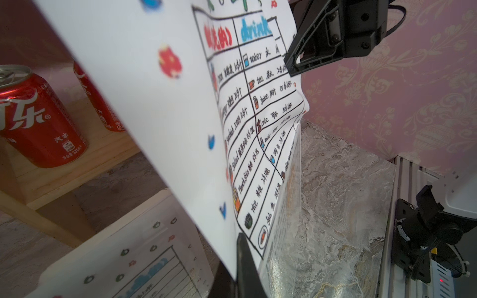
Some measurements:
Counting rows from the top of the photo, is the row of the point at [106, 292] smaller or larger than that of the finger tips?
larger

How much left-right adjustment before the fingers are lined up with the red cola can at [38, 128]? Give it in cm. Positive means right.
-23.4

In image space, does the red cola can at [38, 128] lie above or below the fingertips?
above

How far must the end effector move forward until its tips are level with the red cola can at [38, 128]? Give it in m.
0.123

